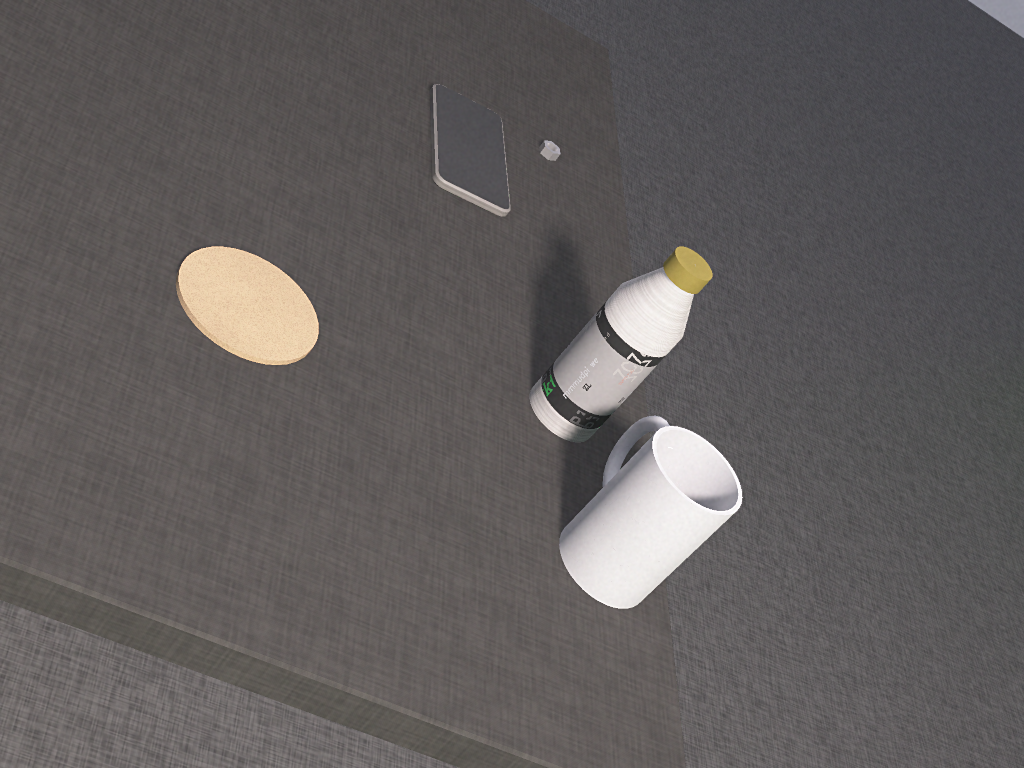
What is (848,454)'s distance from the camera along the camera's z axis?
8.771 feet

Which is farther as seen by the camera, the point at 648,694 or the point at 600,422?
the point at 600,422

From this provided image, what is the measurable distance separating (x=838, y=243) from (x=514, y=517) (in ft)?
8.301

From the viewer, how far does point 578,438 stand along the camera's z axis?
1.013 metres

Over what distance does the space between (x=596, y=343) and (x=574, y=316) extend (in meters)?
0.158

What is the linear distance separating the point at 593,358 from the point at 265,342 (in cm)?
22.0

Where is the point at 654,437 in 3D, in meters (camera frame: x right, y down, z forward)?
(0.086, 0.032, 0.884)

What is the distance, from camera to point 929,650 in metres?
2.384

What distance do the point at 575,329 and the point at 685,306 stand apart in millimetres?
175

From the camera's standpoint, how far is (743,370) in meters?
2.662

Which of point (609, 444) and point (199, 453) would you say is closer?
point (199, 453)

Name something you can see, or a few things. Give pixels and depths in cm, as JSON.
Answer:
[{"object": "bottle", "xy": [619, 347], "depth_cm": 96.1}, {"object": "phone", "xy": [468, 151], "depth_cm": 118.8}]

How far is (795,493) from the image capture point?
2.476 m

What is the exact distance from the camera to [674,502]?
0.863m

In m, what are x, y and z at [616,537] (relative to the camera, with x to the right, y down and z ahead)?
(0.064, 0.093, 0.891)

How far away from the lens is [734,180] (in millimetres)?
3217

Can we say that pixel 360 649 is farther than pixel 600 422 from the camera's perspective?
No

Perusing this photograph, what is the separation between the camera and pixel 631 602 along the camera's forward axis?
92.1 centimetres
